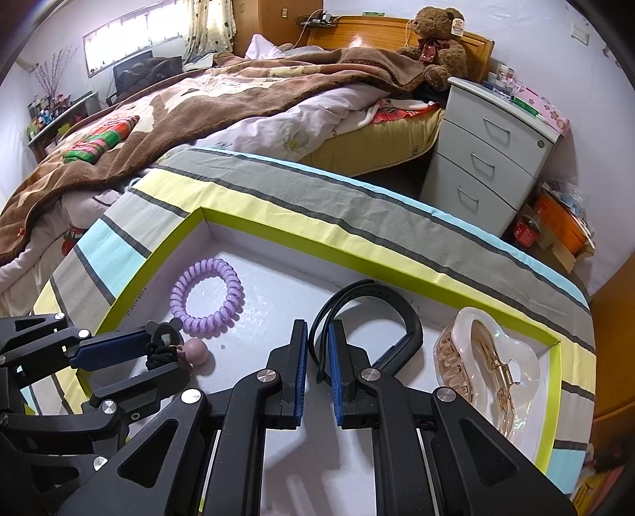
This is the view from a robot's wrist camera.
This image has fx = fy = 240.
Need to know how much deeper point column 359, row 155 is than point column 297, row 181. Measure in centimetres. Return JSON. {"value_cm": 42.4}
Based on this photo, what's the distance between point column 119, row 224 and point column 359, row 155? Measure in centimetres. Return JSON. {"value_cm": 62.8}
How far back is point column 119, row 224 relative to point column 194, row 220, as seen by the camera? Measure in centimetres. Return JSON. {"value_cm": 4.1}
